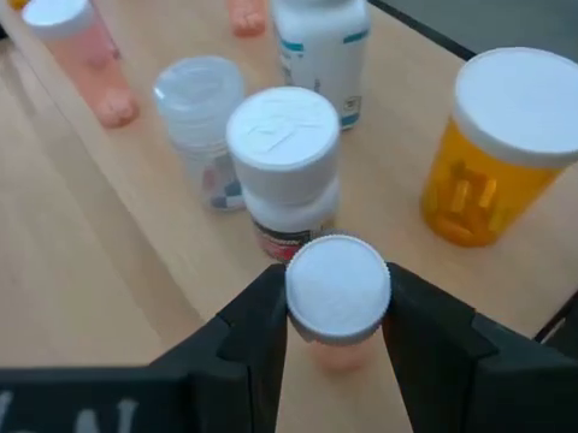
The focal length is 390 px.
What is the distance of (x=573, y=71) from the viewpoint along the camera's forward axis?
0.393 ft

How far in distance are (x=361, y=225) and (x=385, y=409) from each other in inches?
4.57

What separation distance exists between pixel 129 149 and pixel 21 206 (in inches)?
9.25

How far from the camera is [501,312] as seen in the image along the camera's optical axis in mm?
149

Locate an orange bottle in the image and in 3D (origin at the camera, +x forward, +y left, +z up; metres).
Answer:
[514,144], at (0.108, -0.064, 0.020)

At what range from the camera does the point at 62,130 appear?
0.41 metres

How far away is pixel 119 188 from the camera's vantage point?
18.6cm

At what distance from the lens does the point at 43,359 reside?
0.29 m

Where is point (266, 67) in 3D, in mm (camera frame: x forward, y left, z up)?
(224, 13, 85)

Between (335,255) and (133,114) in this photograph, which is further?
(133,114)

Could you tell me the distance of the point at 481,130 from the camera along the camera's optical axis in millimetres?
113

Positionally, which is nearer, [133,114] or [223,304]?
[223,304]

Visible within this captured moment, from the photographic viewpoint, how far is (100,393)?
0.03m

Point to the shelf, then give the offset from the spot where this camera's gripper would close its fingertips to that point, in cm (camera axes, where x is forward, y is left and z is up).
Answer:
(64, 229), offset (23.9, 21.1, 0.7)

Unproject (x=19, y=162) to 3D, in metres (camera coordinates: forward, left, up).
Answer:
(0.390, 0.265, 0.053)

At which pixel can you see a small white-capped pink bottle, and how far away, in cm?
(336, 295), 9.4 cm

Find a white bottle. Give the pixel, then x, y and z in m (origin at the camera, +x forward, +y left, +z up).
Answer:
[285, 162], at (0.109, 0.001, 0.015)

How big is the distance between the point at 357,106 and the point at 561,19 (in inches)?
58.46

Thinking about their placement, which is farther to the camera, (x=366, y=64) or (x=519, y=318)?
(x=366, y=64)

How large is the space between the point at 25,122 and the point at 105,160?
299mm

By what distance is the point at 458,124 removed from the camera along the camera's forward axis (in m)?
0.12
